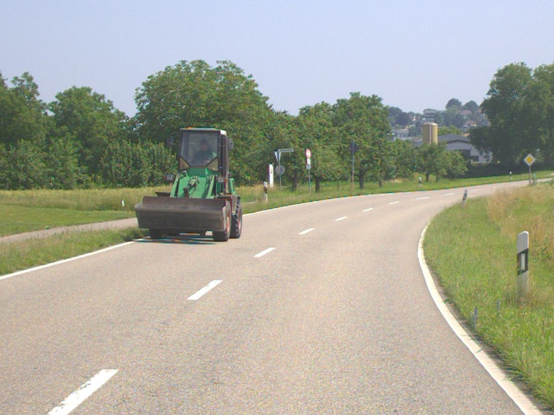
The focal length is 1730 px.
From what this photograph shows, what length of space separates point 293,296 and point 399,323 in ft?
12.4

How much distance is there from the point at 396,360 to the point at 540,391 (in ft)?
8.16

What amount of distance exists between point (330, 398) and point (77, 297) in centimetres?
935

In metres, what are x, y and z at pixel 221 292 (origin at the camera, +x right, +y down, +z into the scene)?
(-0.75, 1.14, 23.31)

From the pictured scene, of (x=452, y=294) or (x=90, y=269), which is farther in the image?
(x=90, y=269)

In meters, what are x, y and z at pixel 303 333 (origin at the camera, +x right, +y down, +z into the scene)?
(0.27, 1.28, 17.68)

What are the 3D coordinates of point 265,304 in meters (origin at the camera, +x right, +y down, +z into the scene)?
(-0.15, 1.20, 21.54)

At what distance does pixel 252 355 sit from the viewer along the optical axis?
15.5 metres

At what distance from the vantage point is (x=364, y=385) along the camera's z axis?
44.1ft

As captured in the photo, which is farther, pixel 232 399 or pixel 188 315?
pixel 188 315

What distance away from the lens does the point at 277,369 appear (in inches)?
567

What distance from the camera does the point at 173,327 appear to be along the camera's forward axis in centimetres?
1805

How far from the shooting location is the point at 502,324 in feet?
56.8

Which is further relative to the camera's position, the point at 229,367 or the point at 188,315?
the point at 188,315

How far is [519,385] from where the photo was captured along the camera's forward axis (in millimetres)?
13662

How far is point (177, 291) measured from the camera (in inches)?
910

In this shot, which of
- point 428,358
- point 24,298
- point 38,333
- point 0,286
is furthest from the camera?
point 0,286

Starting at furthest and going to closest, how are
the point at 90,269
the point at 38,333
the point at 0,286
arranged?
1. the point at 90,269
2. the point at 0,286
3. the point at 38,333

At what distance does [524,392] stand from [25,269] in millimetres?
14297

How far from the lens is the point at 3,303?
2033cm

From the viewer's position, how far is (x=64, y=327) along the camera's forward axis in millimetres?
17674

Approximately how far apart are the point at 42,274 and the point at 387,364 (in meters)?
11.7

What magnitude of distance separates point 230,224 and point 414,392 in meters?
25.9
